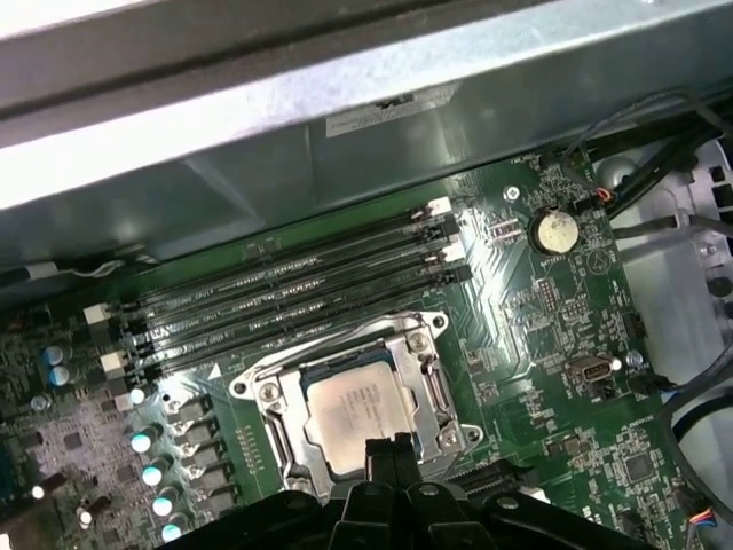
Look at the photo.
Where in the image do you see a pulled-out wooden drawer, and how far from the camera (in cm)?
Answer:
I can't spot any pulled-out wooden drawer.
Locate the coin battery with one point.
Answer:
(556, 233)
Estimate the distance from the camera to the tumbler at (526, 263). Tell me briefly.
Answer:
I can't find the tumbler in this picture.
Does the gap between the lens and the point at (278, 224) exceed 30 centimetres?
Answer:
Nope.
